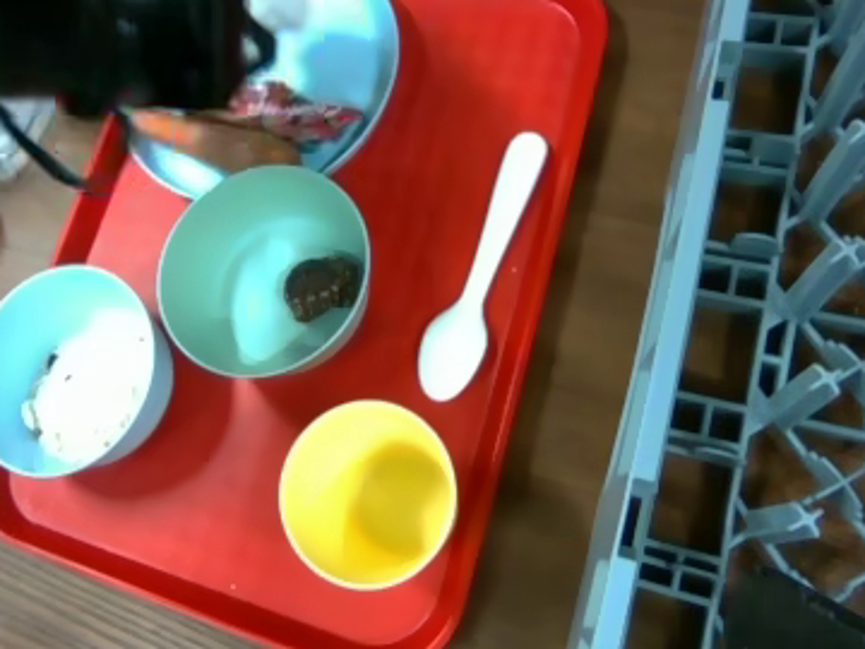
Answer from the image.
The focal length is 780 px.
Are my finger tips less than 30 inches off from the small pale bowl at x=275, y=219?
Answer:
yes
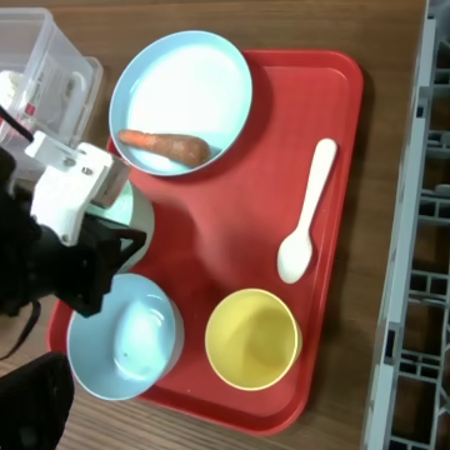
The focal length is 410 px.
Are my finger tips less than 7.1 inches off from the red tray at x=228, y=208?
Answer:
no
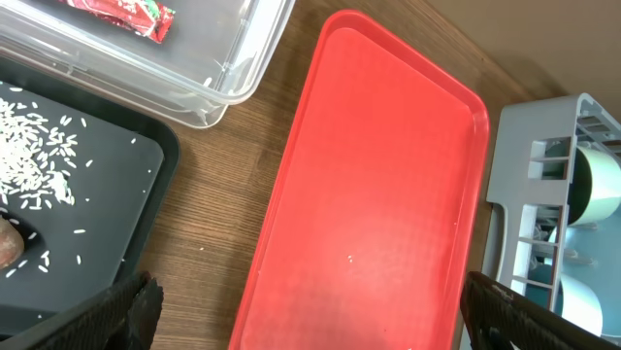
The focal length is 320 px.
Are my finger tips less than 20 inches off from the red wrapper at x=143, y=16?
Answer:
yes
